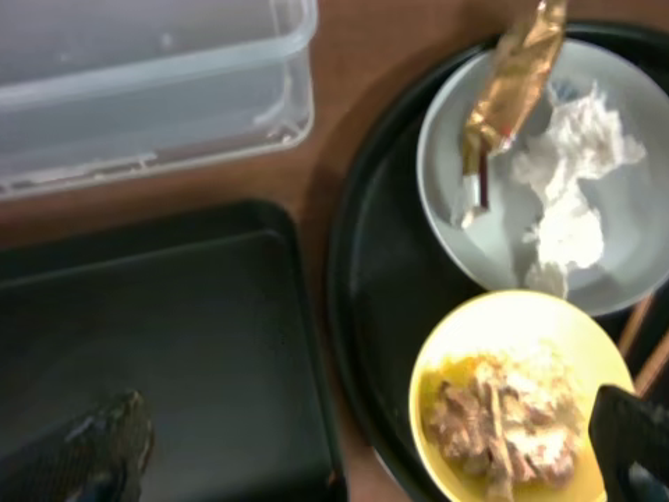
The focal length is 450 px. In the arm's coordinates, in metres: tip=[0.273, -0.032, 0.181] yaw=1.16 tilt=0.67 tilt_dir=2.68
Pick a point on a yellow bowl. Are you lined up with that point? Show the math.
Yellow bowl: pixel (505, 320)
Going straight down, the gripper lands at: (360, 372)
Offset right in the image ≈ 0.083 m
Offset up in the image ≈ 0.031 m
Image right, in the arm's axes = (cos(yaw), sin(yaw)) = (cos(1.16), sin(1.16)) = (0.399, 0.917)
Image up, in the arm's axes = (-sin(yaw), cos(yaw)) = (-0.917, 0.399)
Move = offset right × image right + offset up × image up = 0.083 × (0.399, 0.917) + 0.031 × (-0.917, 0.399) = (0.005, 0.088) m
New position = tip + move = (0.273, -0.032) + (0.005, 0.088) = (0.278, 0.056) m
Length of the move = √(0.005² + 0.088²) = 0.088 m
Lined up (within 0.02 m)? 0.088 ≥ 0.02, so no
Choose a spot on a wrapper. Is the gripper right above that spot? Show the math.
Wrapper: pixel (527, 53)
Going straight down, the gripper lands at: (360, 372)
Offset right in the image ≈ 0.105 m
Offset up in the image ≈ 0.200 m
Image right, in the arm's axes = (cos(yaw), sin(yaw)) = (cos(1.16), sin(1.16)) = (0.399, 0.917)
Image up, in the arm's axes = (-sin(yaw), cos(yaw)) = (-0.917, 0.399)
Move = offset right × image right + offset up × image up = 0.105 × (0.399, 0.917) + 0.200 × (-0.917, 0.399) = (-0.142, 0.176) m
New position = tip + move = (0.273, -0.032) + (-0.142, 0.176) = (0.131, 0.144) m
Length of the move = √((-0.142)² + 0.176²) = 0.226 m
Lined up (within 0.02 m)? 0.226 ≥ 0.02, so no
